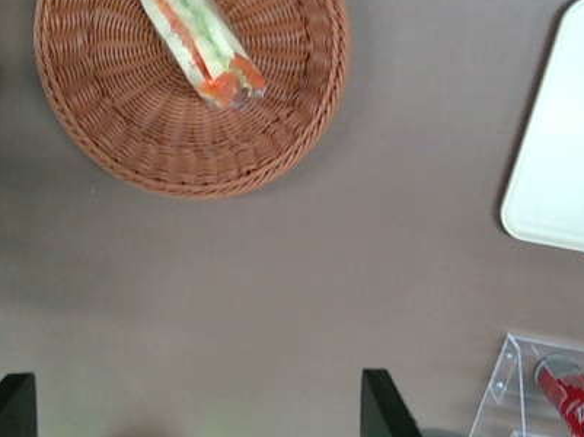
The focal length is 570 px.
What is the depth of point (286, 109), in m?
0.574
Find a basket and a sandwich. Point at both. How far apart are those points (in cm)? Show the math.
Basket: pixel (99, 101), depth ≈ 57.3 cm
Sandwich: pixel (197, 37), depth ≈ 46.9 cm
Difference in the image plane ≈ 12.2 cm
Depth difference = 57.3 − 46.9 = 10.4 cm
Distance = √(difference in the image plane² + depth difference²) = √(12.2² + 10.4²) = 16.0 cm
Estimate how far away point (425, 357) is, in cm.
67.4
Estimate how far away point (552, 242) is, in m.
0.630
